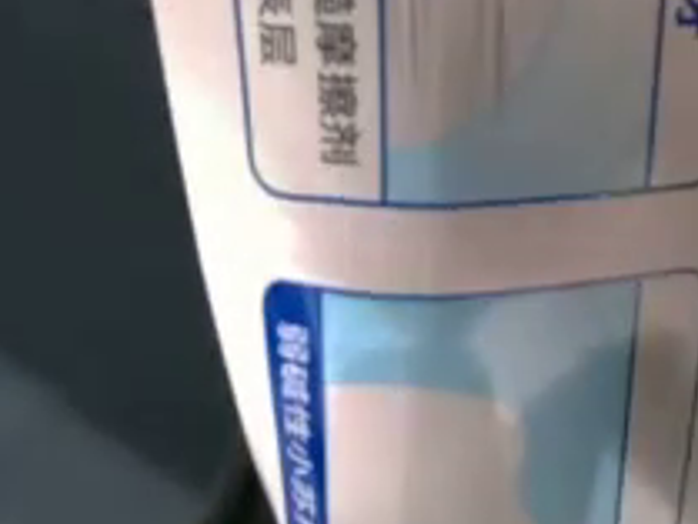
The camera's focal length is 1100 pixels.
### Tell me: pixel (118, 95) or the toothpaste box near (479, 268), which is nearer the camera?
the toothpaste box near (479, 268)

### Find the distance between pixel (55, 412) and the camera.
around 35.2 cm

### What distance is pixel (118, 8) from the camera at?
around 45.8 cm

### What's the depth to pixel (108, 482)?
around 34.3 cm

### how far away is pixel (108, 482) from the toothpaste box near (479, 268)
around 30.3 cm

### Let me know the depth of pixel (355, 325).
around 6.2 cm

